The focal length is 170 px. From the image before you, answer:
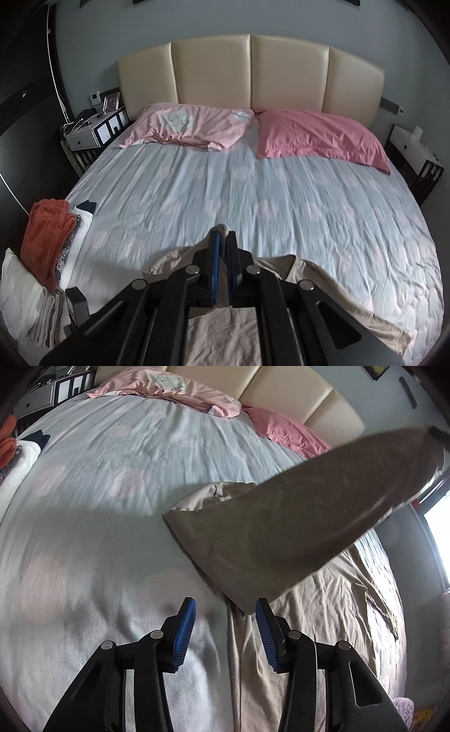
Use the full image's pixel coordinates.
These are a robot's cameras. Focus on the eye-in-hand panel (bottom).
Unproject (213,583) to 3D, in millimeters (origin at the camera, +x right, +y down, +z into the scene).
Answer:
(-12, 29, 185)

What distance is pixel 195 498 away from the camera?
0.745 feet

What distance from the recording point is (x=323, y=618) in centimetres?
23.3

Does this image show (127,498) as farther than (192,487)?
No

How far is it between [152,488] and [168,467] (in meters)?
0.061

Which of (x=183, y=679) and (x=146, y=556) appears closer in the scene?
(x=183, y=679)

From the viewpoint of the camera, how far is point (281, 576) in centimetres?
17.0

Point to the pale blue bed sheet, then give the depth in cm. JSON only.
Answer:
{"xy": [112, 484], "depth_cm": 18.8}

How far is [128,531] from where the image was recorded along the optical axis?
0.559 ft

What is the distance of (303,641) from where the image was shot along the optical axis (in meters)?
0.066

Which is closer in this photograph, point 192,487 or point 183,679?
point 183,679

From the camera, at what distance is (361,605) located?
0.295m

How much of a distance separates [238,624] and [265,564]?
2.71 inches

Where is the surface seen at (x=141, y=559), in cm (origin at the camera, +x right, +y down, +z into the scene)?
(-8.5, 0.3, 16.3)

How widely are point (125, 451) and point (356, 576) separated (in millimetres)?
569

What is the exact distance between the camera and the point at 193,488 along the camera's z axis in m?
0.245

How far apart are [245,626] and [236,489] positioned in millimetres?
207

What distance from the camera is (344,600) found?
277 millimetres

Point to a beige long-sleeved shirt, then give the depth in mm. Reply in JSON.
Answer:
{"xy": [323, 614], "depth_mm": 237}
